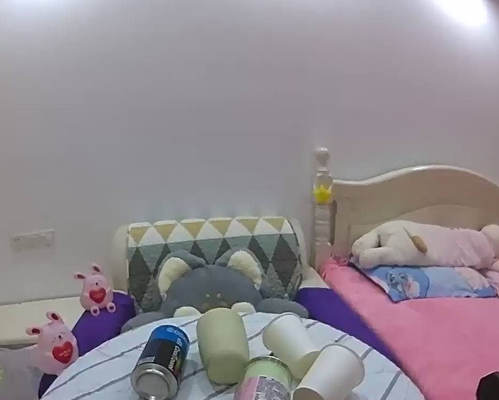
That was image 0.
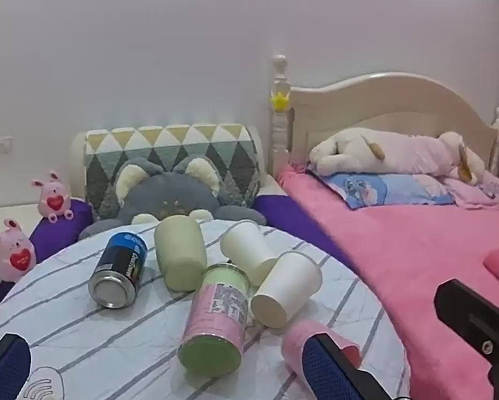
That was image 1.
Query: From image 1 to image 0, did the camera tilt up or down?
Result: up
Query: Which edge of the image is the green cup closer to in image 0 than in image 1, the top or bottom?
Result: bottom
